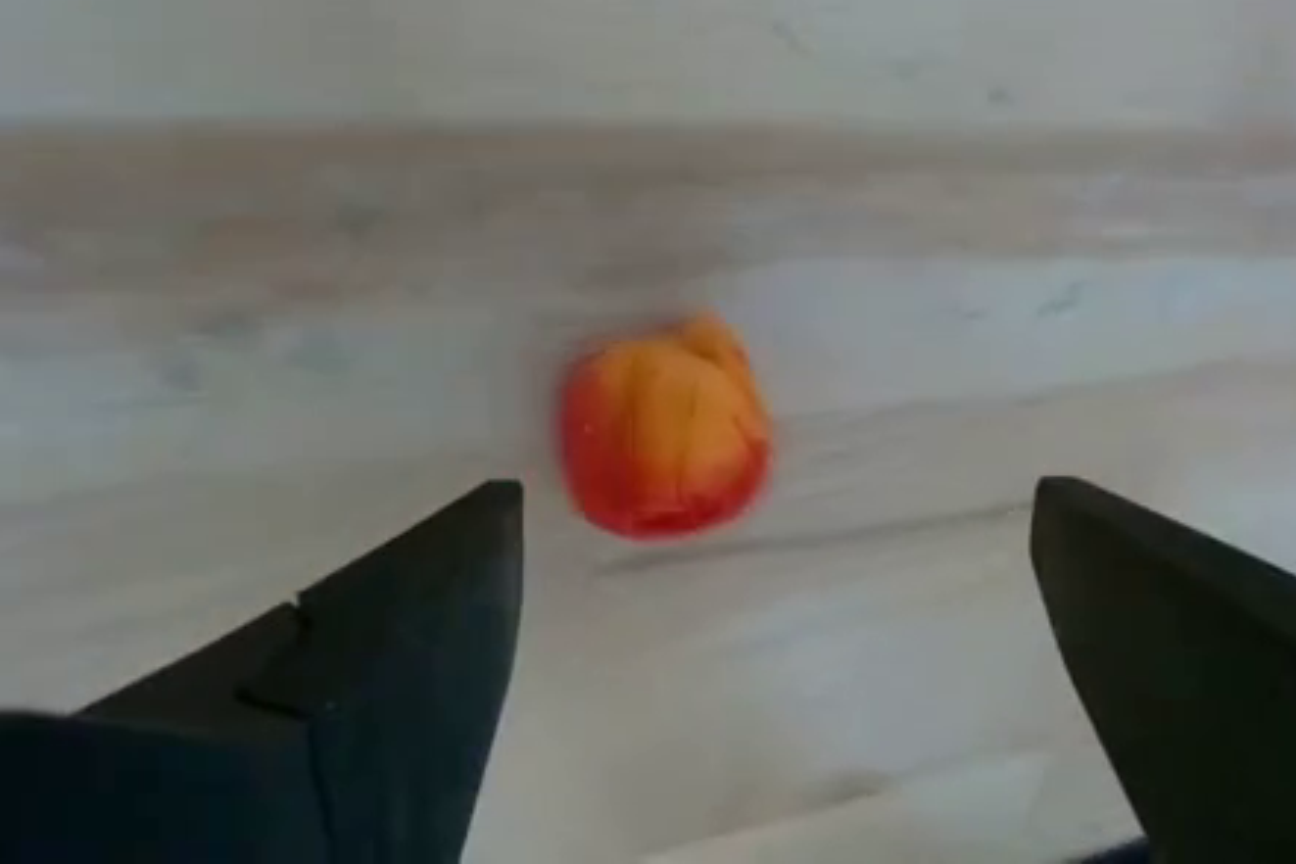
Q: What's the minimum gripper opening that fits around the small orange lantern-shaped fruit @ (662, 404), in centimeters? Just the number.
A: 2.7
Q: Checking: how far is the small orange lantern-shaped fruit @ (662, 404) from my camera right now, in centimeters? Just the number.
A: 11.9
